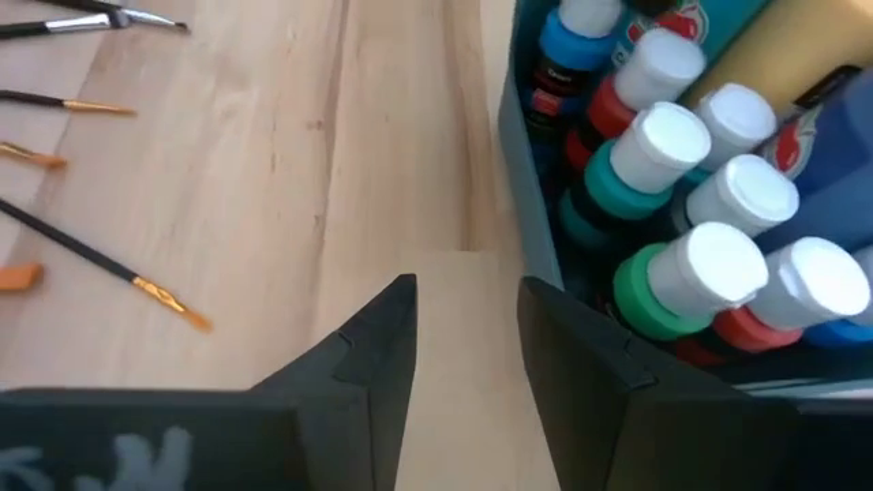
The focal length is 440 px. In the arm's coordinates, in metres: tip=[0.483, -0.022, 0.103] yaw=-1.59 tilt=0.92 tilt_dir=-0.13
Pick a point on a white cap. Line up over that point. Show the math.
White cap: pixel (707, 272)
Where the gripper would land: (421, 411)
Offset right in the image ≈ 0.073 m
Offset up in the image ≈ 0.022 m
Image right, in the arm's axes = (cos(yaw), sin(yaw)) = (cos(-1.59), sin(-1.59)) = (-0.019, -1.000)
Image up, in the arm's axes = (-sin(yaw), cos(yaw)) = (1.000, -0.019)
Move = offset right × image right + offset up × image up = 0.073 × (-0.019, -1.000) + 0.022 × (1.000, -0.019) = (0.021, -0.073) m
New position = tip + move = (0.483, -0.022) + (0.021, -0.073) = (0.504, -0.095) m
Distance to move = √(0.021² + (-0.073)²) = 0.076 m
Already lined up (within 0.02 m)? 0.076 ≥ 0.02, so no
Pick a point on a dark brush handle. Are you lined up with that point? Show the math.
Dark brush handle: pixel (25, 29)
Where the gripper would land: (421, 411)
Offset right in the image ≈ -0.232 m
Offset up in the image ≈ 0.192 m
Image right, in the arm's axes = (cos(yaw), sin(yaw)) = (cos(-1.59), sin(-1.59)) = (-0.019, -1.000)
Image up, in the arm's axes = (-sin(yaw), cos(yaw)) = (1.000, -0.019)
Move = offset right × image right + offset up × image up = -0.232 × (-0.019, -1.000) + 0.192 × (1.000, -0.019) = (0.196, 0.228) m
New position = tip + move = (0.483, -0.022) + (0.196, 0.228) = (0.679, 0.206) m
Distance to move = √(0.196² + 0.228²) = 0.301 m
Lined up (within 0.02 m)? 0.301 ≥ 0.02, so no
